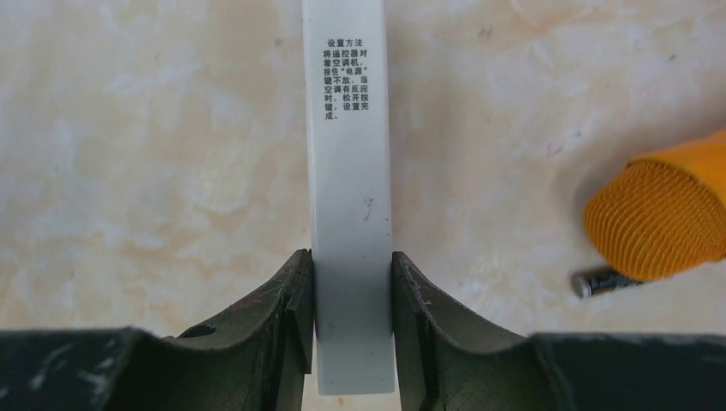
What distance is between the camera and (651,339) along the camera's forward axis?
33 millimetres

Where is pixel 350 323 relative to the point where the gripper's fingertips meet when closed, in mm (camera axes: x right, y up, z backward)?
(-1, -21, 17)

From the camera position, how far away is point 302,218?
0.612ft

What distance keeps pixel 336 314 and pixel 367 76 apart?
0.084 metres

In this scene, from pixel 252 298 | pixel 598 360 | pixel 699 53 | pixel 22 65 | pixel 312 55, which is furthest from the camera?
pixel 22 65

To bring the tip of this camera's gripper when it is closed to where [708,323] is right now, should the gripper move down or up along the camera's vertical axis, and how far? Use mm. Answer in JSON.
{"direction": "down", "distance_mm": 35}

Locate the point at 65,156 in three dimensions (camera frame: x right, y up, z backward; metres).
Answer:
(-0.158, 0.027, -0.194)

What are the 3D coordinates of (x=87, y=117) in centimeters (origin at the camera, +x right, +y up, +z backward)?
(-14.5, 4.7, -19.2)

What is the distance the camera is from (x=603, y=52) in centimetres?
17.4

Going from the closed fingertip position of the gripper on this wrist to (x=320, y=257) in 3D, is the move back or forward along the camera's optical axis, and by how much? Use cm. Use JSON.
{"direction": "back", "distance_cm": 1.8}

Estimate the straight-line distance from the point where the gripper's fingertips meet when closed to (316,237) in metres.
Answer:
0.024

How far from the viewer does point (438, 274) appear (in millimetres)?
183

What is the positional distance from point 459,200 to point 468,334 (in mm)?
116

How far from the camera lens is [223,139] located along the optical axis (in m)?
0.188

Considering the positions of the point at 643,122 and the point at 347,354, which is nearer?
the point at 347,354

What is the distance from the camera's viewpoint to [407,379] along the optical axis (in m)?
0.086

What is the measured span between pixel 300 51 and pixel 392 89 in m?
0.050

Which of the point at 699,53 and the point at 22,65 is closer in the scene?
the point at 699,53

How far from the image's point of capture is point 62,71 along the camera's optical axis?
0.192 m

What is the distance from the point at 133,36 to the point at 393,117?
0.460ft

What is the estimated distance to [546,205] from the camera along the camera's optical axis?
17.8 centimetres

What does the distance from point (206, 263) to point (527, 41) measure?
19.4cm

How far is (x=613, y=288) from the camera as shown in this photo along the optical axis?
171 mm

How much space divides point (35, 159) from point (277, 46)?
0.471 feet

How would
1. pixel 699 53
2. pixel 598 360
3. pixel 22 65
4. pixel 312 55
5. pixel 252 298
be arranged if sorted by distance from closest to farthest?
pixel 598 360 → pixel 252 298 → pixel 312 55 → pixel 699 53 → pixel 22 65

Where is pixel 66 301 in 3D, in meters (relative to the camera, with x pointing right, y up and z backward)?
(-0.160, -0.051, -0.197)

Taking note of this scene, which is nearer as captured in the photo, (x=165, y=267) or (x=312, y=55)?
(x=312, y=55)
